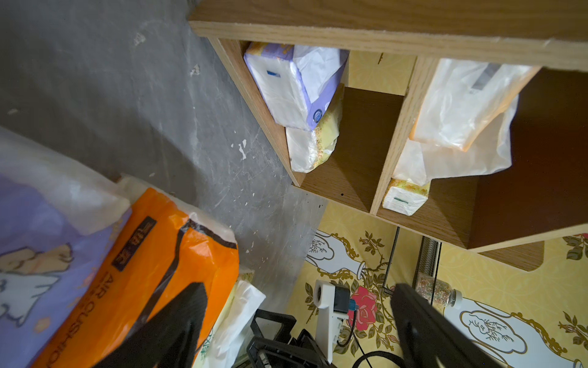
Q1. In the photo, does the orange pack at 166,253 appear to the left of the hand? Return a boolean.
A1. True

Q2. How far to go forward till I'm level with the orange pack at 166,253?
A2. 15 millimetres

